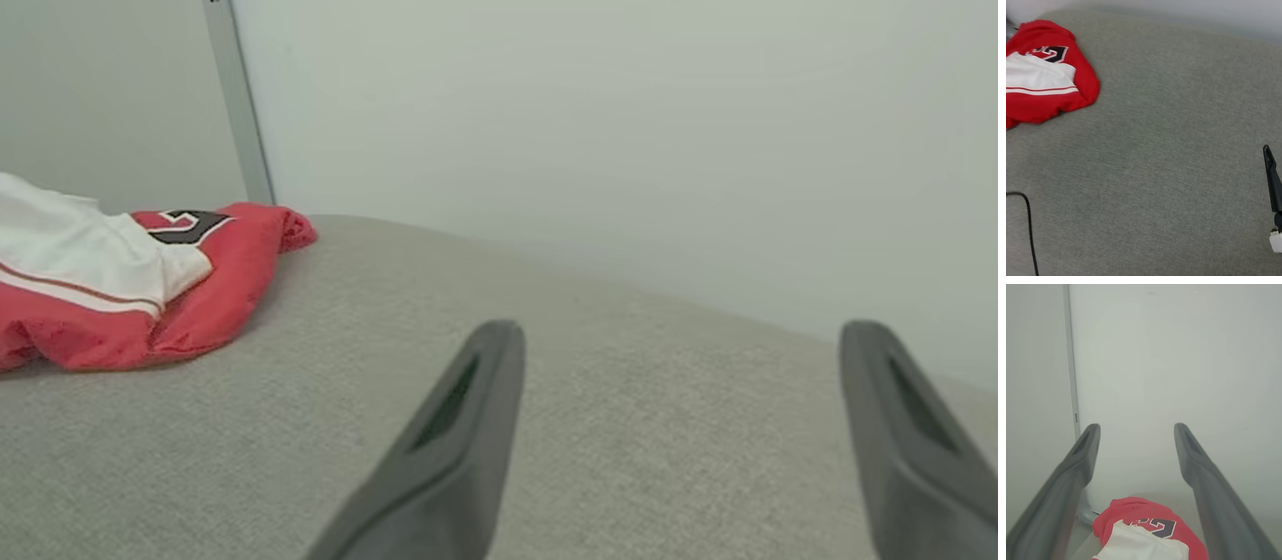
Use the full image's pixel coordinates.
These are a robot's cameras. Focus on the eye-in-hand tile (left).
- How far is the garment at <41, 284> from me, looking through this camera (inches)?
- 18 in or so.
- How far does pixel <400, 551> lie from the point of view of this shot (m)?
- The camera is 0.08 m from pixel <400, 551>.
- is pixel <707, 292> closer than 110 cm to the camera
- Yes.
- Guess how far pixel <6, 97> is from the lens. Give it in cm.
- Roughly 87 cm from the viewpoint.
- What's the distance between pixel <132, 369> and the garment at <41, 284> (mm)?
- Approximately 80 mm.
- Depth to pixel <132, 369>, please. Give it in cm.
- Roughly 42 cm from the viewpoint.
